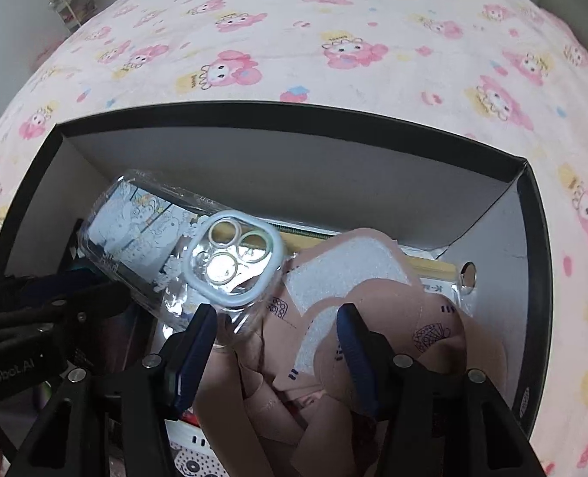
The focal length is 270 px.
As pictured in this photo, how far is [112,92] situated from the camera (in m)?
0.285

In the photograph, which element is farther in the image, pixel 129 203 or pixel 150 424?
pixel 129 203

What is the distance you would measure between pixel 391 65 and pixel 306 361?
0.302m

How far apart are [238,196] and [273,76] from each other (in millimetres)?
170

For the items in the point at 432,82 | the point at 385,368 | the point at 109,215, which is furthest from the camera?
the point at 432,82

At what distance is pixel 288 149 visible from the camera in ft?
0.399

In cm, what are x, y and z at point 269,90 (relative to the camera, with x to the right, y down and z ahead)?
(-2.3, -15.2, 24.3)

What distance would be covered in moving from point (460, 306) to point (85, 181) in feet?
0.932

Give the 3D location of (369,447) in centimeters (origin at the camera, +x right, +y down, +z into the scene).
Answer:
(3.4, 8.8, 8.5)

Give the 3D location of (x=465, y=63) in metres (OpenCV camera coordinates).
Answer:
(0.225, -0.223, 0.235)

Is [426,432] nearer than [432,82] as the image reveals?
Yes

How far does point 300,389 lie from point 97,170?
0.226 m

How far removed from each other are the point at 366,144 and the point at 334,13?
0.369m

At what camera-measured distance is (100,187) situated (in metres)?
0.191

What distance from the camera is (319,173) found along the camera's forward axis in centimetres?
13.2

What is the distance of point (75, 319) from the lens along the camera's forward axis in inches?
3.46

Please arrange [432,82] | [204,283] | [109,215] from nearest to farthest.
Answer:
[204,283]
[109,215]
[432,82]

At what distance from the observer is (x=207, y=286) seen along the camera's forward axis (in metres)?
0.127

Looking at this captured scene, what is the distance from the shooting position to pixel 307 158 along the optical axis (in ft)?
0.406

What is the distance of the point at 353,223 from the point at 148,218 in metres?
0.131

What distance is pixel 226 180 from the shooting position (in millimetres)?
155

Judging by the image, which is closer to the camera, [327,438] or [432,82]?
[327,438]

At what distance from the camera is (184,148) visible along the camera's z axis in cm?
13.6
